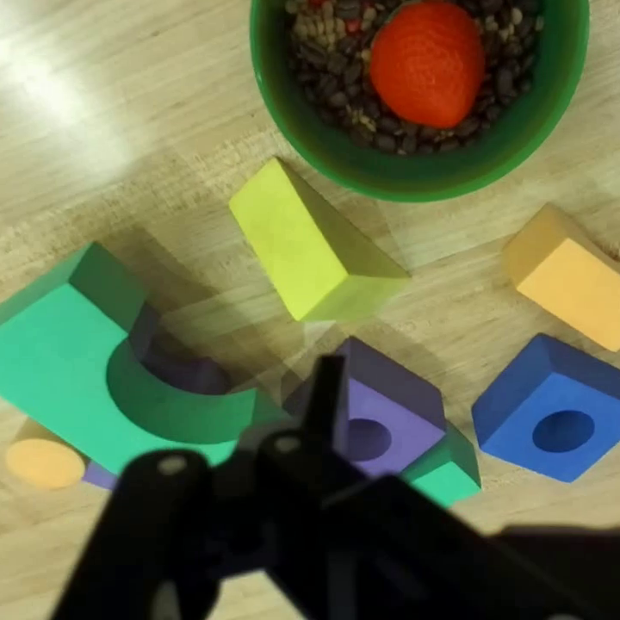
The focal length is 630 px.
Q1. In a mirror-image copy of this photo, is the yellow-green wedge to the left or right of the purple block @ [406, 423]?
A1. right

Q2. With x increasing to the right across the image, is the x-coordinate of the yellow-green wedge less than that of the blue block @ [564, 430]?
A2. yes

Q3. To bring the purple block @ [406, 423] into the middle of the view after focusing on the blue block @ [564, 430], should I tell the operator to pan right or left?
A3. left

Q4. To move the orange block @ [585, 289] toward the middle of the image, do I slide it left or right?
A4. left

Q5. If this photo were flipped upside down, would the blue block @ [564, 430] appear below the yellow-green wedge?
A5. no

Q6. Which half of the photo could be discarded by mistake without losing the orange block @ [585, 289], left or right?
A6. left

